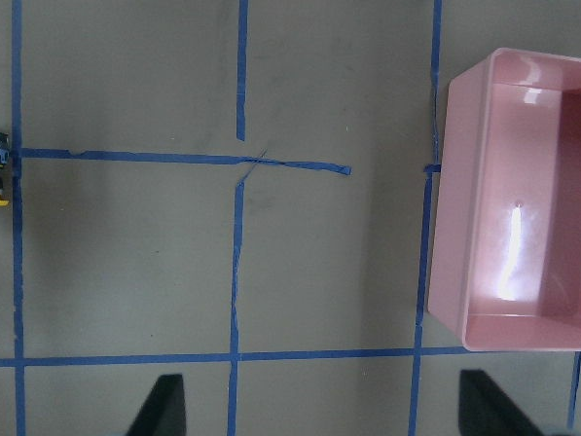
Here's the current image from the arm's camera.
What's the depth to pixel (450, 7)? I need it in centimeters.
I'd say 55.4 centimeters.
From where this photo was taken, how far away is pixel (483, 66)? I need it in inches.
The depth is 19.0 inches.
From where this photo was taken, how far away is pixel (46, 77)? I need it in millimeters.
About 487 millimeters.
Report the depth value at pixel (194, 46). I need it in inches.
20.0 inches, roughly.
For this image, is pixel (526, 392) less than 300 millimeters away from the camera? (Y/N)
N
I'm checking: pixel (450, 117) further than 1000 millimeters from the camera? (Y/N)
N
